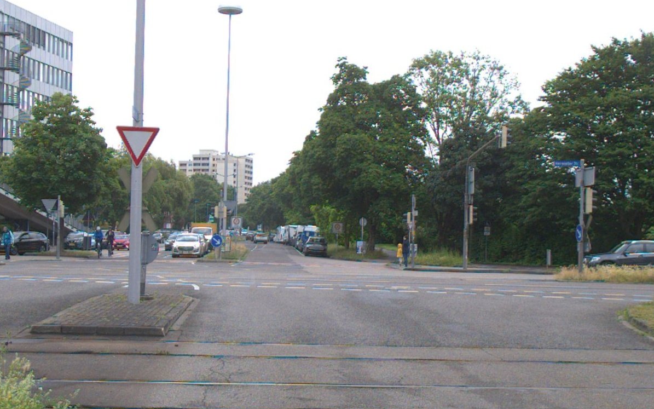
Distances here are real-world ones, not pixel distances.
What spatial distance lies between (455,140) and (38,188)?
1160 inches

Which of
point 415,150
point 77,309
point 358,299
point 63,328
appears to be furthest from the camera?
point 415,150

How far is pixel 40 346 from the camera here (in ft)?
38.3

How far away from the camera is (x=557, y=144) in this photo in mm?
54624

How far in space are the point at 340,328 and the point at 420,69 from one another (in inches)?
2207

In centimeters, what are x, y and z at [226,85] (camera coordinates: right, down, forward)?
(-594, -672, 5228)

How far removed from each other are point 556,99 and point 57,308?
4623 cm

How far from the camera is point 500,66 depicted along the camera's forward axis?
231ft

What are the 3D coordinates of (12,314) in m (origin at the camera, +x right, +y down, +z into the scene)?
(-5.45, 1.82, 14.94)

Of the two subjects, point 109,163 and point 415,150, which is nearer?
point 109,163

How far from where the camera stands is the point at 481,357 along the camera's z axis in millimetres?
11990

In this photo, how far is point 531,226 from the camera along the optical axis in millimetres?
59579

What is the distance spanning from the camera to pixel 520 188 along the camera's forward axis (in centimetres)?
6629

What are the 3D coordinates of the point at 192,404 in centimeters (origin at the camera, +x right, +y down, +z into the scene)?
(-124, 176, 806)

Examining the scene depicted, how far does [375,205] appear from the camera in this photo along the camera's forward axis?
215 feet

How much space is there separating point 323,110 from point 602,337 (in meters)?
57.3

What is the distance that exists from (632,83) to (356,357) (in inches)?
1918

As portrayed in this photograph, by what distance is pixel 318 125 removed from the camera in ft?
225

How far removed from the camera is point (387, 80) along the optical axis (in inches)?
2680

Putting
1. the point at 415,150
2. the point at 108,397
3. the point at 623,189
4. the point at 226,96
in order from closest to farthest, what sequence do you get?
the point at 108,397
the point at 226,96
the point at 623,189
the point at 415,150

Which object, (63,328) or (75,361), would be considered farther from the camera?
(63,328)

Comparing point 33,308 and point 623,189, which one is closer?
point 33,308

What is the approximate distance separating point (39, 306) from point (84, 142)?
1366 inches
